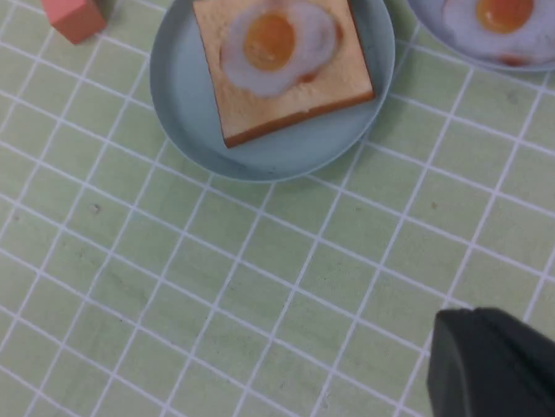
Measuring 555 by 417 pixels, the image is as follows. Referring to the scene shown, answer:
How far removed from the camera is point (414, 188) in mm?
403

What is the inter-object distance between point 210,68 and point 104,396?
261 millimetres

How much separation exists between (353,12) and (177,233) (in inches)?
8.44

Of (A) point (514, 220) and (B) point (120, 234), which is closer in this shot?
(A) point (514, 220)

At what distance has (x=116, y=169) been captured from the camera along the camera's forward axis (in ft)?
1.481

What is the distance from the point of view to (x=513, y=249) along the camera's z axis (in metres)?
0.383

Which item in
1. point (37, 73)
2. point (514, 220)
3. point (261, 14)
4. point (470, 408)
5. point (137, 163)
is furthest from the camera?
point (37, 73)

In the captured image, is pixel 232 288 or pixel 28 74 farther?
pixel 28 74

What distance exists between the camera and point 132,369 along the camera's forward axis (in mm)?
415

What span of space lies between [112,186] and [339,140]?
18.6 centimetres

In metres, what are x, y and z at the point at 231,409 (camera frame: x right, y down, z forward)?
(-0.033, 0.143, 0.395)

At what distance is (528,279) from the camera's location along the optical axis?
37.7 centimetres

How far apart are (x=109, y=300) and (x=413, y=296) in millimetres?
228

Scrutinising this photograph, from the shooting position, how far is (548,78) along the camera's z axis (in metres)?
0.400

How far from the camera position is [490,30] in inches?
15.99

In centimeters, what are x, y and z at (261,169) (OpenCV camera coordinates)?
(-1.2, -2.9, 42.4)

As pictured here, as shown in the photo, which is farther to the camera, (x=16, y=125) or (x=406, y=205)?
(x=16, y=125)

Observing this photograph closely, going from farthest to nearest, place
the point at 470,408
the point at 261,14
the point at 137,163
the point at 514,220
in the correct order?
the point at 137,163, the point at 261,14, the point at 514,220, the point at 470,408

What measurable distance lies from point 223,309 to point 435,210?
0.168 metres

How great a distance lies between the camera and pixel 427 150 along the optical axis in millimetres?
407

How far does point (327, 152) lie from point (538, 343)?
0.324 metres

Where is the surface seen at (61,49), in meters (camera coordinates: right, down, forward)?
(-0.189, -0.139, 0.483)

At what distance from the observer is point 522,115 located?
39.8cm
